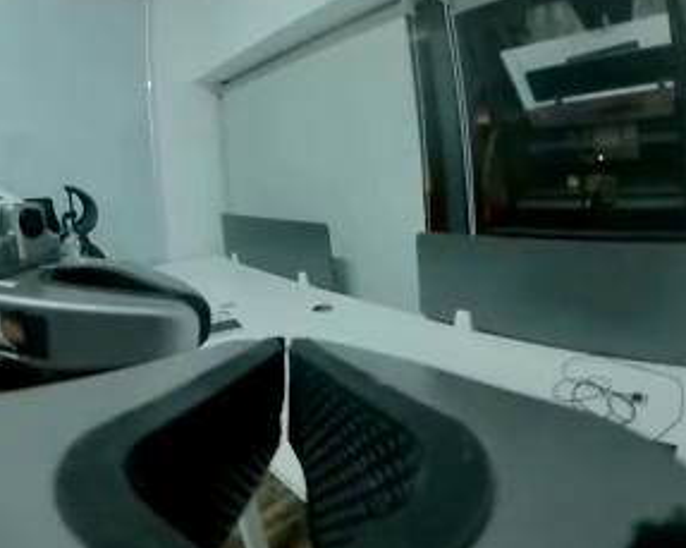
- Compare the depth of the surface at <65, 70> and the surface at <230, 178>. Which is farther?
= surface at <230, 178>
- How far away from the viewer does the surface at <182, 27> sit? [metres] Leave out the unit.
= 1.55
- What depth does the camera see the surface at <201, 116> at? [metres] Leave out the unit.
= 1.78
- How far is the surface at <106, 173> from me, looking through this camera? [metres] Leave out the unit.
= 1.54
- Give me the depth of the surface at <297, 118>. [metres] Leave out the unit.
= 1.44
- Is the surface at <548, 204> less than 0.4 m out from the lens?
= No.
